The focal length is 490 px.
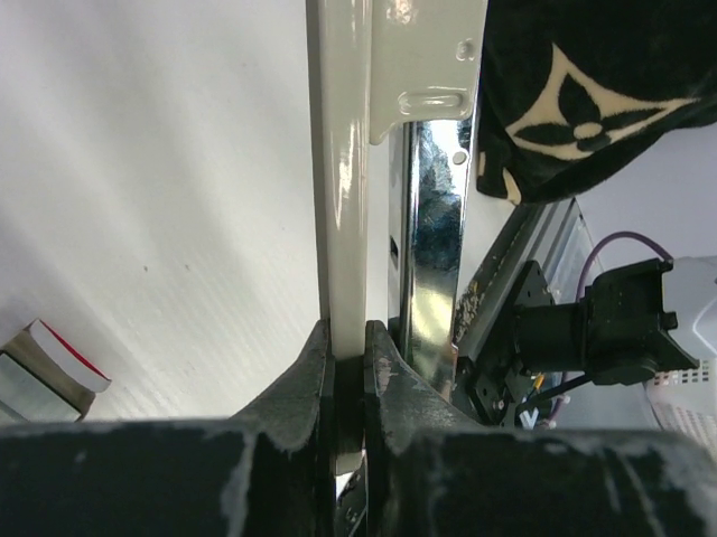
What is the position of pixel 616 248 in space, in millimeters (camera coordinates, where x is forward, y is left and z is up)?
(705, -378, 29)

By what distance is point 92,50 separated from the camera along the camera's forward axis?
220mm

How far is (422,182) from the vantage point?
0.350ft

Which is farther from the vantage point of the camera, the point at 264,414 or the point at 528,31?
the point at 528,31

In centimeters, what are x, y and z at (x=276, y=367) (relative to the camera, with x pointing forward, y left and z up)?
(26.7, 4.5, -5.5)

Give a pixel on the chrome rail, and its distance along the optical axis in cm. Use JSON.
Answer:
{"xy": [431, 224], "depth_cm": 11.2}

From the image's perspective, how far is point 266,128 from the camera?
289mm

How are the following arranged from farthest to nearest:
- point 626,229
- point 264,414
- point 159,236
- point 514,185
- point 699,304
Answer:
point 626,229 > point 514,185 > point 699,304 > point 159,236 > point 264,414

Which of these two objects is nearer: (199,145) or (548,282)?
(199,145)

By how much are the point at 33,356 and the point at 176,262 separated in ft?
0.242

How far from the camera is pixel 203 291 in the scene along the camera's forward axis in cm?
24.2

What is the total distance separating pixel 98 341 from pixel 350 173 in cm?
16.3

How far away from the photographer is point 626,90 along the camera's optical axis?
0.406m

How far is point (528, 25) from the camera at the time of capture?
1.350 ft

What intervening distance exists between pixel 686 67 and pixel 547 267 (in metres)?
0.247

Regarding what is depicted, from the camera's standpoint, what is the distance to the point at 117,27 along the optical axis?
0.754 feet

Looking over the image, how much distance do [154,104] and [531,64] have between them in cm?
33.3

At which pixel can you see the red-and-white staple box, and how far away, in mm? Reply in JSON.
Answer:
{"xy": [70, 356], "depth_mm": 186}

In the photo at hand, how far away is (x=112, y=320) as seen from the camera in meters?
0.208
